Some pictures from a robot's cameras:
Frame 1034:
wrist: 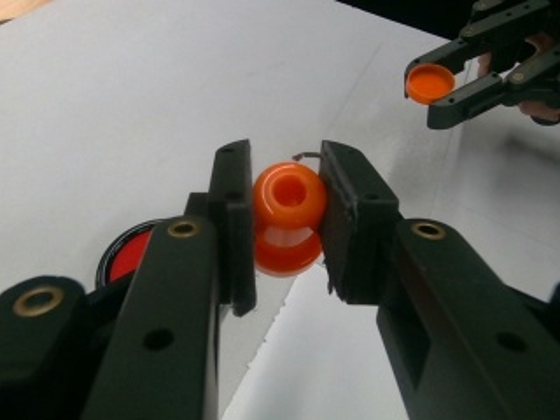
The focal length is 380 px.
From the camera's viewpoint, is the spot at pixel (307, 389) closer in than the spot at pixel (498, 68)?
yes
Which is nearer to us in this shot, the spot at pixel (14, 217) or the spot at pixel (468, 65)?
The nearer one is the spot at pixel (14, 217).
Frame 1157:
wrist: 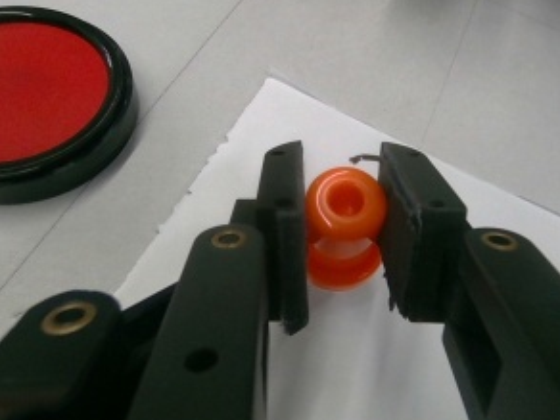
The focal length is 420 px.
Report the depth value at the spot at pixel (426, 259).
I'd say 7.8cm.
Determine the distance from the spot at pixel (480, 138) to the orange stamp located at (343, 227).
Around 9.0cm, point to point.
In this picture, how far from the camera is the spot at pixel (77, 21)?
About 14.6cm.
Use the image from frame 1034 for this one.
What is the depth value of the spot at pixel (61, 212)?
It's roughly 21.6cm from the lens.
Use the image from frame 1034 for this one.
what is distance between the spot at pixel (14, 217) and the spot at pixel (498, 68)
Looks like 32.2cm.
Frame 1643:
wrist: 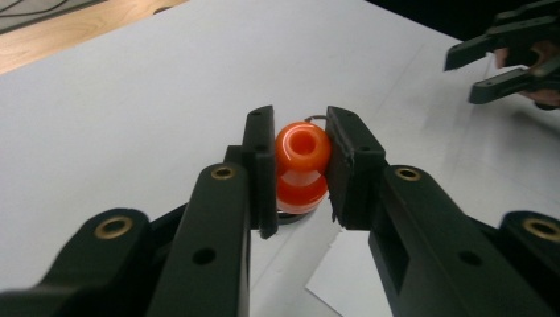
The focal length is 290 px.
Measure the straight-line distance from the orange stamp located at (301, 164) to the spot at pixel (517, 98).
My estimate is 41.5cm.
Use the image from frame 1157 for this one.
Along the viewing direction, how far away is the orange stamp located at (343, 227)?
Somewhere near 9.7cm.
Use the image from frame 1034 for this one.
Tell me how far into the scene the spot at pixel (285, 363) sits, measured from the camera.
18.9cm from the camera.
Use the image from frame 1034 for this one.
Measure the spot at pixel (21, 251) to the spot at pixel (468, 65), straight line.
Looks like 43.1cm.
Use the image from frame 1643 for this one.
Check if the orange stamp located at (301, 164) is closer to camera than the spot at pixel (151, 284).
no
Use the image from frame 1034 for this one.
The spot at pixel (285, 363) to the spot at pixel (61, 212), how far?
roughly 15.3cm
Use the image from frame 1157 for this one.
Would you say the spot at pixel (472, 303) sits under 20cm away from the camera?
yes
